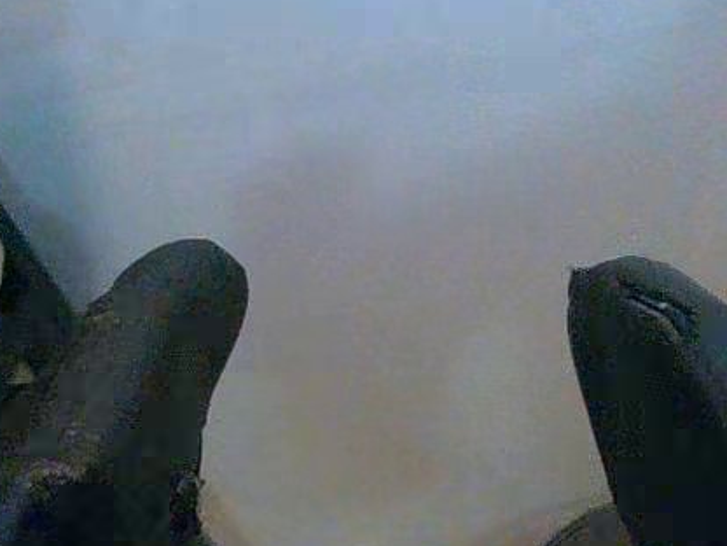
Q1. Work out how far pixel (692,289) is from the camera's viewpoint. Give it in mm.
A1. 82

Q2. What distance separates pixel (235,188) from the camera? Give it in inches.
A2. 15.4

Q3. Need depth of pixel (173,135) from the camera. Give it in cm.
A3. 36.4

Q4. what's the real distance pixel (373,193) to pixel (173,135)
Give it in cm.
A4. 11.2

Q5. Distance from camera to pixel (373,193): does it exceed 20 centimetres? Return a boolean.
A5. True

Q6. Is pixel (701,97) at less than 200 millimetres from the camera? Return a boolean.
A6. False

